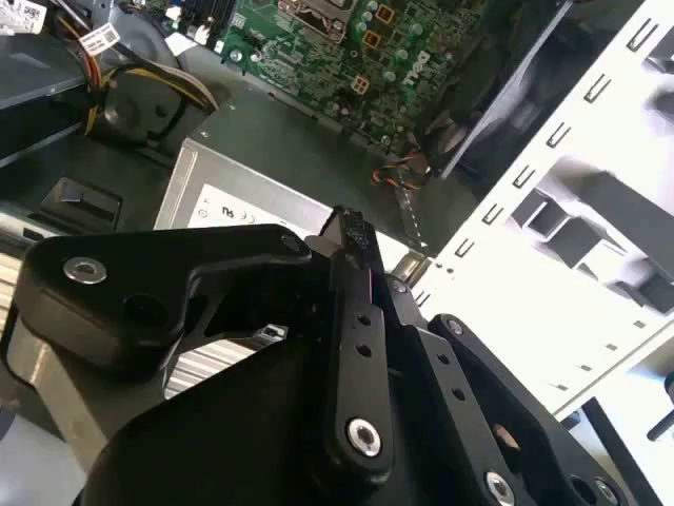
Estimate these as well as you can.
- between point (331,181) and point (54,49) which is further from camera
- Point (54,49)
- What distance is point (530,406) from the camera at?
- 9 centimetres
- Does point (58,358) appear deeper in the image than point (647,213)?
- No
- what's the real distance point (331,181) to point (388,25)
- 14 centimetres
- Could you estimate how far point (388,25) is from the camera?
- 30 centimetres
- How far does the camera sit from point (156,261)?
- 8 centimetres
